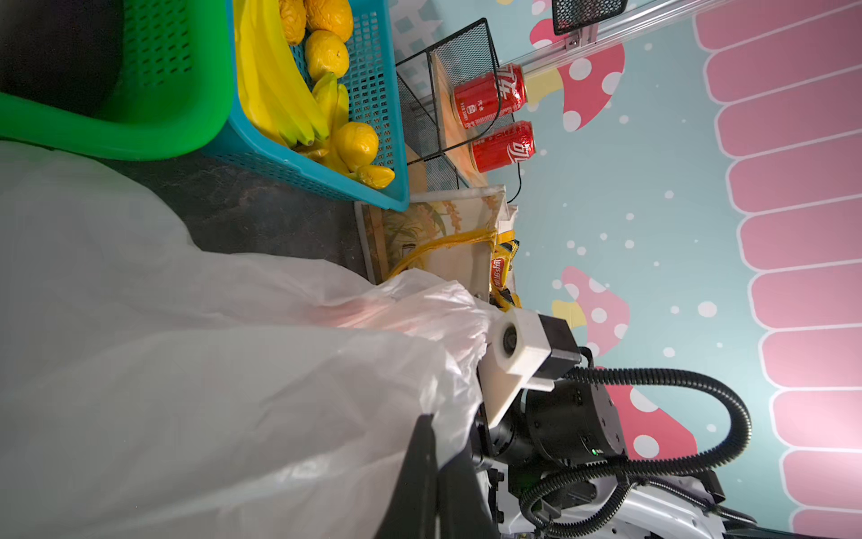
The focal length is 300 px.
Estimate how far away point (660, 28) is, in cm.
64.4
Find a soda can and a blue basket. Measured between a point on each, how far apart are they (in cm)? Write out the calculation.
Soda can: at (474, 96), depth ≈ 47.7 cm
Blue basket: at (240, 147), depth ≈ 22.8 cm
Offset in the image plane ≈ 26.4 cm
Depth offset = 47.7 - 22.8 = 24.9 cm
Total distance = sqrt(offset in the image plane^2 + depth offset^2) = sqrt(26.4^2 + 24.9^2) = 36.3 cm
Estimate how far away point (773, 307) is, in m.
0.57
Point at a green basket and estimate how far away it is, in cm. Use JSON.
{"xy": [166, 111], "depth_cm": 17.8}
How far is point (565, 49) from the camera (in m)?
0.69
